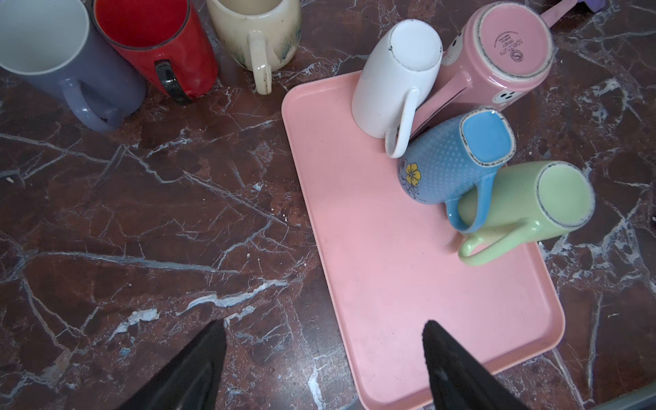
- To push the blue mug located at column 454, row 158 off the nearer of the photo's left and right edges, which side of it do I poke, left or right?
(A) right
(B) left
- B
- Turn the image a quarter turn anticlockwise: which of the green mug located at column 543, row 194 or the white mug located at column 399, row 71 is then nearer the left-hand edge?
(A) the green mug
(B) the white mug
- B
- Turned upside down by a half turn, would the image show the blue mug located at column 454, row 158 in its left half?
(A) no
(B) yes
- B
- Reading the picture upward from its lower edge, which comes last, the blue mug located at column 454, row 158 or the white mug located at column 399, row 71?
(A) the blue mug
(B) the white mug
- B
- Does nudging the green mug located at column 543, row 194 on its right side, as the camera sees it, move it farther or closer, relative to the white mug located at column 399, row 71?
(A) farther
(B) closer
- B
